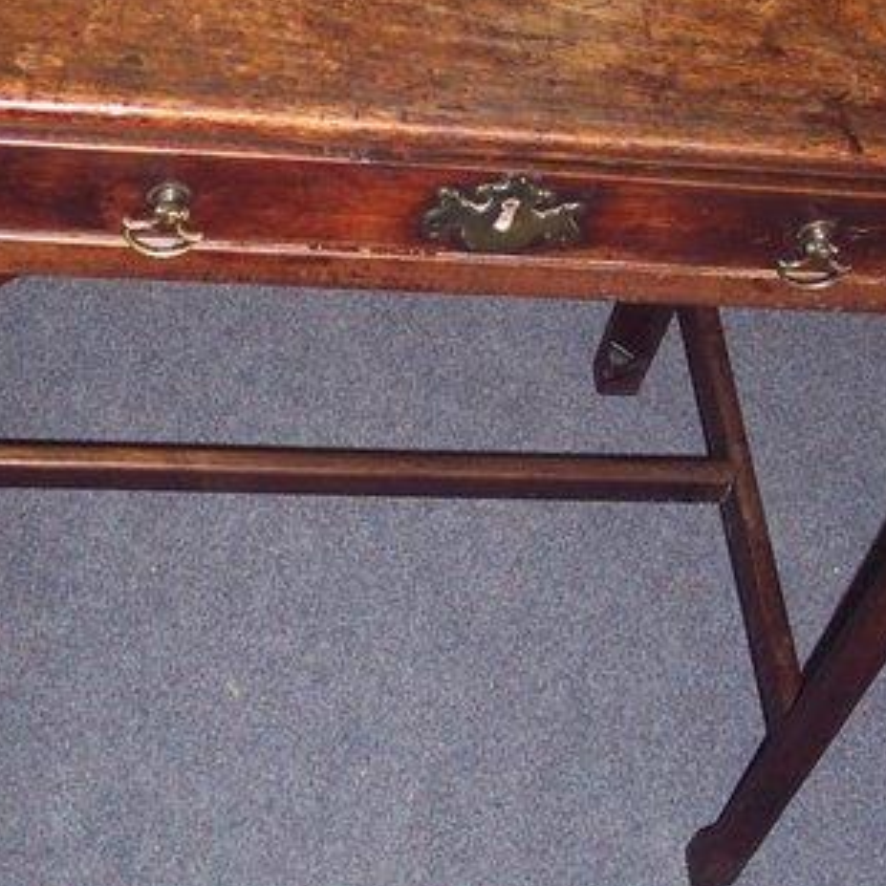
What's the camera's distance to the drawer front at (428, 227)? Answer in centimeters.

155.1 centimeters

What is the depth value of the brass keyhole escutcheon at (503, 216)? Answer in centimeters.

154.3 centimeters

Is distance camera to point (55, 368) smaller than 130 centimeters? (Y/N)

N

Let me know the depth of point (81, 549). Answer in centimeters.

217.5 centimeters

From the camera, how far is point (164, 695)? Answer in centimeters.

210.4 centimeters

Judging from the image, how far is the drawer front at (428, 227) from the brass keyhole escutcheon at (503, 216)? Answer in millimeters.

40 millimeters

